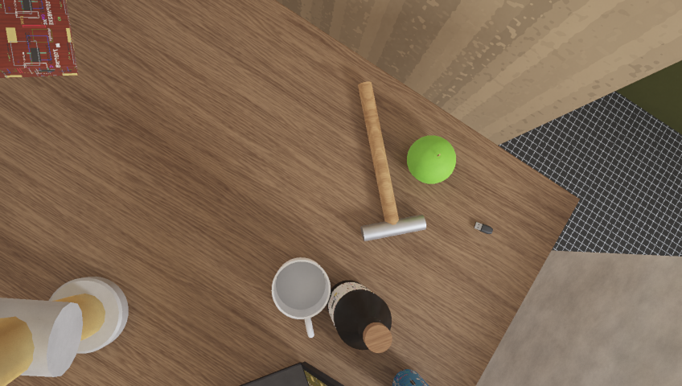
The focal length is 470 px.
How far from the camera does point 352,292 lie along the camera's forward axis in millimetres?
651

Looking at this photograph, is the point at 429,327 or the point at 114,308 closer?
the point at 114,308

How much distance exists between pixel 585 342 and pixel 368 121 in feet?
2.114

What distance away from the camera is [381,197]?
0.818m

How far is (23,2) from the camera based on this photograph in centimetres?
50.1

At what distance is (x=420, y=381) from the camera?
29.09 inches

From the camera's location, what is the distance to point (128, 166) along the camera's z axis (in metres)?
0.802

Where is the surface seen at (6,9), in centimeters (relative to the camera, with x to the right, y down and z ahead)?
(-35.1, -19.3, 49.5)

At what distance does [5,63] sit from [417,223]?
1.994 feet

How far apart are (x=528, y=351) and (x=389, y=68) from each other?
3.146 feet

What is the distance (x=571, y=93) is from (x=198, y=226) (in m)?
0.911

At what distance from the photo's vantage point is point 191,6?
2.752 feet

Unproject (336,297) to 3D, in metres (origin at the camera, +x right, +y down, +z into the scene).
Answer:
(-0.007, 0.155, 0.696)

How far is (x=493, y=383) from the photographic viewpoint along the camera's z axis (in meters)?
1.190

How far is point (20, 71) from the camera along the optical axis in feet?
1.674

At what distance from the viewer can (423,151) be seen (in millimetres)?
779

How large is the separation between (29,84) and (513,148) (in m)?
1.607

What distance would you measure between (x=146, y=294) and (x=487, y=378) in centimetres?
88.9

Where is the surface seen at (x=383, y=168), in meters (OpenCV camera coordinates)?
(0.073, -0.042, 0.817)

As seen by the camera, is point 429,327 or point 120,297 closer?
point 120,297
